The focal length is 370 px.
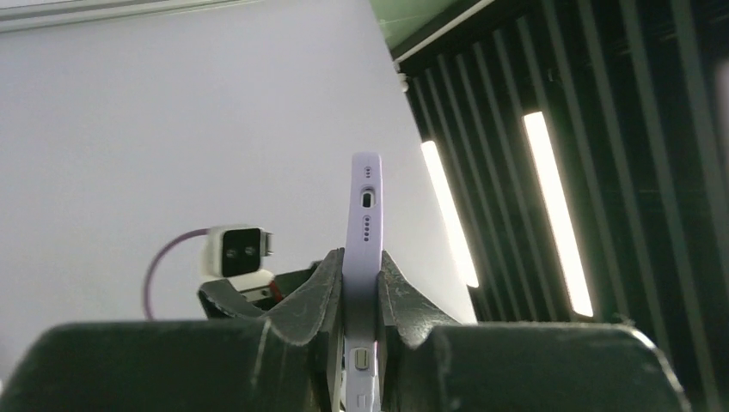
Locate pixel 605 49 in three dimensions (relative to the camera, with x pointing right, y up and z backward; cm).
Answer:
(102.6, 68.9, -156.6)

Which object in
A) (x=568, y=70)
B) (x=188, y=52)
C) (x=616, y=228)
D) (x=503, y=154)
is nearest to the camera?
(x=188, y=52)

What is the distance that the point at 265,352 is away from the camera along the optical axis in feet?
0.13

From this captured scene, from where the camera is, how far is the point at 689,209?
1555 mm

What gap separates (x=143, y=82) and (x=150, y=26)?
0.370ft

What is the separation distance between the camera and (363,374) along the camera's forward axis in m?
0.14

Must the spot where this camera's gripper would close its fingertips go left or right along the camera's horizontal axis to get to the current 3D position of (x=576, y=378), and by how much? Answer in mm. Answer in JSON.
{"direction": "right", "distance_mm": 20}

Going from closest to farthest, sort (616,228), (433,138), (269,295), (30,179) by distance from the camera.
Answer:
(269,295) → (30,179) → (616,228) → (433,138)

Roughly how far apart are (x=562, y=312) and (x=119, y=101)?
100.24 inches

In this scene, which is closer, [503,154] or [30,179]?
[30,179]

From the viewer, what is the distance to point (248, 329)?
37 millimetres

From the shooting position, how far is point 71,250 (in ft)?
2.14

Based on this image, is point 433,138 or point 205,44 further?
point 433,138

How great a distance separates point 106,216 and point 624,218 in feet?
6.94

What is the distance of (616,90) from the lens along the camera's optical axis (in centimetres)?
159.9

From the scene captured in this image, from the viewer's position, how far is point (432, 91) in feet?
8.36

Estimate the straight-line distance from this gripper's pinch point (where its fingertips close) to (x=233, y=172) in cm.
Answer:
68.8

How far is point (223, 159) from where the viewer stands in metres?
0.76

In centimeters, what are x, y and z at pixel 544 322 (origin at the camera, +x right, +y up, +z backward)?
(123.1, -77.7, -253.5)

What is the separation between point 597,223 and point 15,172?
223.3 centimetres

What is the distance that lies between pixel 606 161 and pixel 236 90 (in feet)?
5.75

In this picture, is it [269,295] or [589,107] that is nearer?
[269,295]

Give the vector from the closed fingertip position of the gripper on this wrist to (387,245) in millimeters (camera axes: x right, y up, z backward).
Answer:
(55, -69, -776)

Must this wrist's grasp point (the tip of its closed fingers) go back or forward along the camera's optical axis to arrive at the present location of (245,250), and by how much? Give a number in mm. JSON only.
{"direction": "forward", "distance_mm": 171}

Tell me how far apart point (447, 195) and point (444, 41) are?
1.13 meters

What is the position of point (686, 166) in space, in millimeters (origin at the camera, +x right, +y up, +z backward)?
(1329, 179, -1517)

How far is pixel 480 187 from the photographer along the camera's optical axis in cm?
252.0
